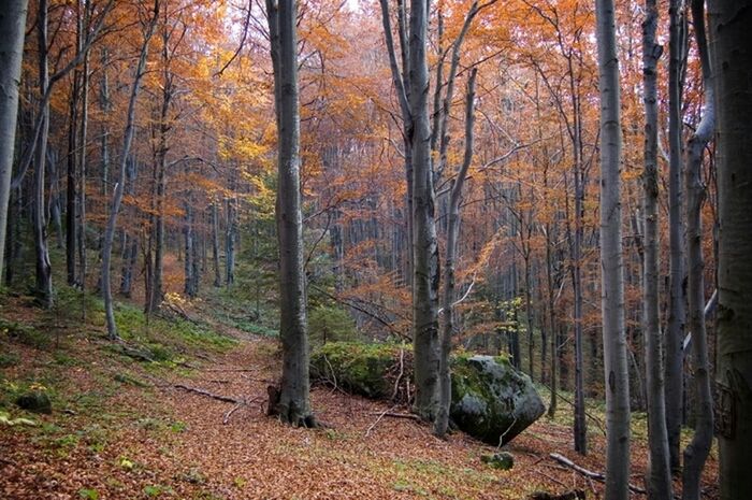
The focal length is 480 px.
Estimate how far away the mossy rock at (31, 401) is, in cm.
496.1
